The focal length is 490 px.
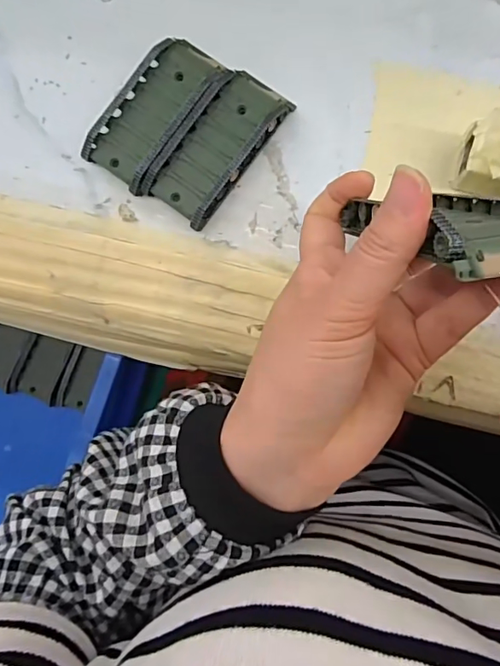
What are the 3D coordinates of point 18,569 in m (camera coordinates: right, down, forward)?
(-0.111, 0.113, 0.263)

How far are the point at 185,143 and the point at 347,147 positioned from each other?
0.098 metres

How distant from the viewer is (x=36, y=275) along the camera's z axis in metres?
0.305

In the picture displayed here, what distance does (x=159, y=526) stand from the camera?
0.207m

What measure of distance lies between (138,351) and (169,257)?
6.0cm

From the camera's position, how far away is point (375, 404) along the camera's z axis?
19.5cm

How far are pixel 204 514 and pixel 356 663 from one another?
7.5cm

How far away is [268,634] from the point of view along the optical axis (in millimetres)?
183

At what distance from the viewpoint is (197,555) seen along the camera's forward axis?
0.205m

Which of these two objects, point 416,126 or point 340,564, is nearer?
point 340,564

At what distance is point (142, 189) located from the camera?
0.971ft

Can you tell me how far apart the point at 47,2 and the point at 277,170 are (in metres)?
0.194

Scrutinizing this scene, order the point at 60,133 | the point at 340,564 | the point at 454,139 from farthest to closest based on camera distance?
1. the point at 60,133
2. the point at 454,139
3. the point at 340,564

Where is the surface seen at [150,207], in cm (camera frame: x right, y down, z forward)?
(-6.1, -7.9, 30.6)

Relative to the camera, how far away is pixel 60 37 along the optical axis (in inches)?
12.49

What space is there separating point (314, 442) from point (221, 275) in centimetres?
14.1

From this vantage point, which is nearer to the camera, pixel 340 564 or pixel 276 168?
pixel 340 564

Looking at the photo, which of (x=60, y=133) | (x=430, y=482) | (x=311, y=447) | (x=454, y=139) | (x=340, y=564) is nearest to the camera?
(x=311, y=447)

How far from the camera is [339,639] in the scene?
0.184 m

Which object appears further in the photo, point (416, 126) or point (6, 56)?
point (6, 56)

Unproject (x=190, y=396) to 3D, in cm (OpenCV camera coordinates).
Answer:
(-2.7, 2.8, 23.4)

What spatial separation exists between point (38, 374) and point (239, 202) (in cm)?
29.3

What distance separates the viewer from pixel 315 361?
0.562 feet
